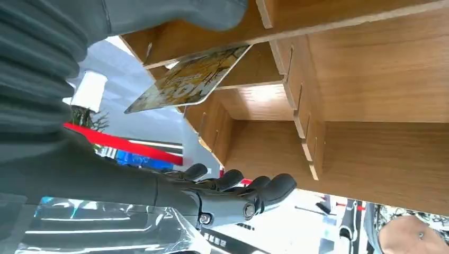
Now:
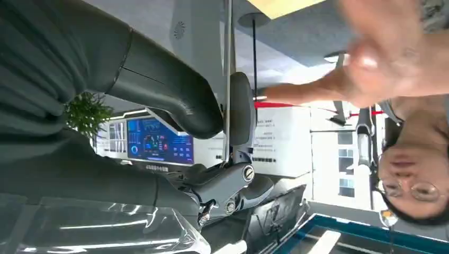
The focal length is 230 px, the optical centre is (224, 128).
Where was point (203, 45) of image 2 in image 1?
hidden
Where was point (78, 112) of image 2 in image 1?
hidden
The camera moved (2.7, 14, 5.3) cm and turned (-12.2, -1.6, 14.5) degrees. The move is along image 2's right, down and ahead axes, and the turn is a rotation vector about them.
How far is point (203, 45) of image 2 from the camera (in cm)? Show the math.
Same point in image 1: hidden, so can't triangulate
Depth by eye ≈ 118.9 cm
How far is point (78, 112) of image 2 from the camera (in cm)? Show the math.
Same point in image 1: hidden, so can't triangulate
Depth by eye ≈ 247.3 cm
